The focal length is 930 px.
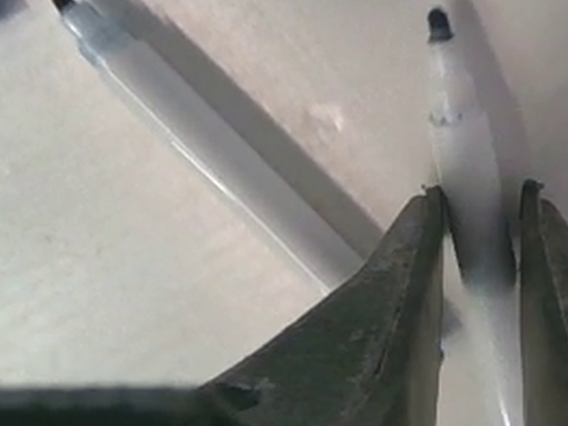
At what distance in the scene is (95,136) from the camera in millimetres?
162

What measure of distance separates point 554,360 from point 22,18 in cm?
10.5

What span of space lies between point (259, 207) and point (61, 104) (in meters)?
0.037

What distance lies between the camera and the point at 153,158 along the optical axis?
0.161 metres

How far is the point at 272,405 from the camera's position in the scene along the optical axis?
75mm

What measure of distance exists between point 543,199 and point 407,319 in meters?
0.048

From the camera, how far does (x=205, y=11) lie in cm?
14.4

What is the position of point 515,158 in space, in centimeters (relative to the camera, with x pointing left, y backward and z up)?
(-3.6, -14.2, 0.8)

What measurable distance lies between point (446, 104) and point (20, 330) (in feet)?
0.316

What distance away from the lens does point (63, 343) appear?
0.619 feet

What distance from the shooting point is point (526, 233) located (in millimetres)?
125

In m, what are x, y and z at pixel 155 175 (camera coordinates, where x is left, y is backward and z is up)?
(0.020, -0.163, 0.007)

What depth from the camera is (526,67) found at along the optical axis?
0.134 m

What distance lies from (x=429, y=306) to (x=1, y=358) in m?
0.110

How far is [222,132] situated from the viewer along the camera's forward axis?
0.150 m

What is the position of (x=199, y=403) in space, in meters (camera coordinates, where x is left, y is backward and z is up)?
(0.003, -0.037, -0.007)

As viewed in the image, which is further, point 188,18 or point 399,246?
point 188,18

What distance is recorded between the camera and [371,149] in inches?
5.85

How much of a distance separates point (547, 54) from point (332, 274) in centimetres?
5.1
